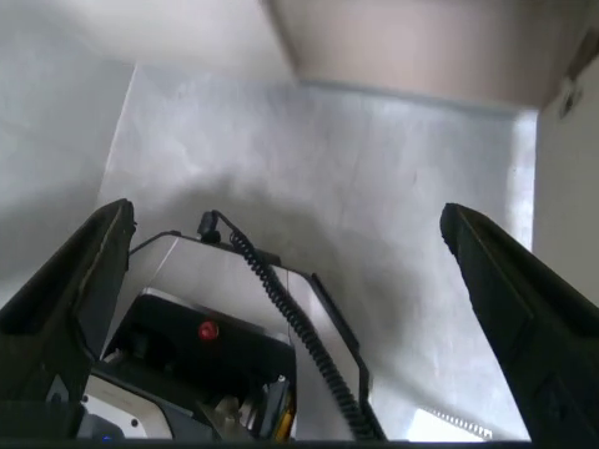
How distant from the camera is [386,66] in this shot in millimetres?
695

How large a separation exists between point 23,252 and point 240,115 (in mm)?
529

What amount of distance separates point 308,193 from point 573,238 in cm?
45.8

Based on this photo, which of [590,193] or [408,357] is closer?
[590,193]

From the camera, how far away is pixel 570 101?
1.710 feet

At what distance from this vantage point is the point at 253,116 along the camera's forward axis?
86.9 cm

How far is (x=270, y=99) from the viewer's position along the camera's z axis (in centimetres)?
86.7

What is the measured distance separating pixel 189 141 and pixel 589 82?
705 mm

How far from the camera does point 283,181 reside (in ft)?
2.76

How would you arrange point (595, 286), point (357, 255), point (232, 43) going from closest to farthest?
1. point (595, 286)
2. point (232, 43)
3. point (357, 255)

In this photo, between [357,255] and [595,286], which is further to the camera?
[357,255]

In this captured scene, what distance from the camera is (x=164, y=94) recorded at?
91.9cm

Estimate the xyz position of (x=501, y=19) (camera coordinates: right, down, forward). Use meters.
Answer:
(0.314, -0.322, 0.664)

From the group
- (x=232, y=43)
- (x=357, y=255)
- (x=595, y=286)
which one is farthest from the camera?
(x=357, y=255)

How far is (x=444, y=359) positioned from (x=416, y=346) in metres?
0.05

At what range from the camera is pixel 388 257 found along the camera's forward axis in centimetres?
77.7

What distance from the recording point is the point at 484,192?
75.8cm

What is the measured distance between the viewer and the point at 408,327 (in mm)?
752

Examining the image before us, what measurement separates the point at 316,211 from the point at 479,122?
34.1cm

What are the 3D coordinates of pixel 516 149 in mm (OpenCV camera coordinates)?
(383, -135, 760)

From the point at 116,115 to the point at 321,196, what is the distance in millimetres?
511

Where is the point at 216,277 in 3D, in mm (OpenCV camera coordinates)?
(-122, 78, 588)
